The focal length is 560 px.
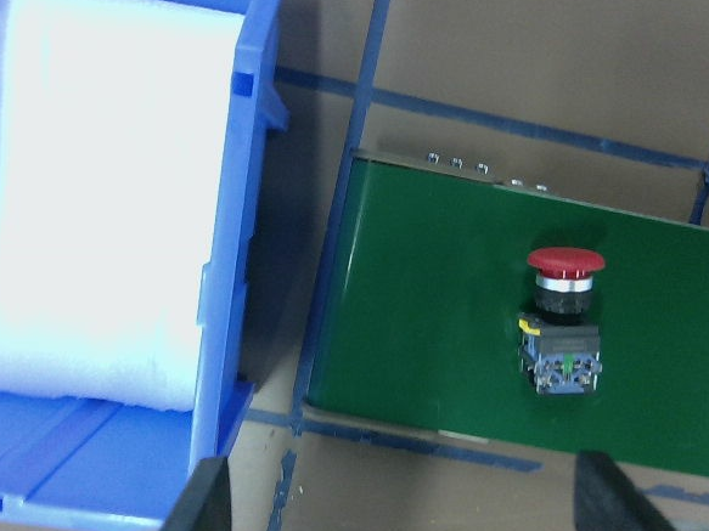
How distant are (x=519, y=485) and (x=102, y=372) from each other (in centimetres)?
30.5

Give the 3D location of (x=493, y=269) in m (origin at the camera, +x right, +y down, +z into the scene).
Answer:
(0.079, 0.002, 0.320)

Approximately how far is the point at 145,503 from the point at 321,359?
0.12 metres

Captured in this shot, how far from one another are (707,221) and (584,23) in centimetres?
16.1

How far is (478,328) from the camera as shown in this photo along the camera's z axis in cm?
32.5

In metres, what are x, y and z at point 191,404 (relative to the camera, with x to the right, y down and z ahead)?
(-0.107, 0.091, 0.370)

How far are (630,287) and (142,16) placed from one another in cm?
32.7

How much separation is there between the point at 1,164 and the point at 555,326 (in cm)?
34.2

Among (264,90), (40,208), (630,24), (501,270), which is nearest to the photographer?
(264,90)

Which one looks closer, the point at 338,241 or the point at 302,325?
the point at 338,241

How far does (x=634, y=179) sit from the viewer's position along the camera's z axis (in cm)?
38.6

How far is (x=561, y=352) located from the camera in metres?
0.31

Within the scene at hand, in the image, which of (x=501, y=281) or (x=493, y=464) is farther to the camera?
(x=493, y=464)

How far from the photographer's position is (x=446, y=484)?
0.42 metres

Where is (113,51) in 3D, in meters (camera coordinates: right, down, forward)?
(-0.144, -0.128, 0.338)

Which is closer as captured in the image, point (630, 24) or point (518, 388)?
point (518, 388)

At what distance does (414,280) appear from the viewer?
0.32m

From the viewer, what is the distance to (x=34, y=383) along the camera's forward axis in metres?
0.36

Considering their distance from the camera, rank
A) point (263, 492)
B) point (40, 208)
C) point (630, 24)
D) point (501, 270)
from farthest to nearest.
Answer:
point (263, 492) → point (630, 24) → point (40, 208) → point (501, 270)

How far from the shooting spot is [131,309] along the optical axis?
0.36 m

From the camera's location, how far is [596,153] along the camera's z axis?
38.3cm

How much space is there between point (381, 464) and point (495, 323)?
0.15 metres

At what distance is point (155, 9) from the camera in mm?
335
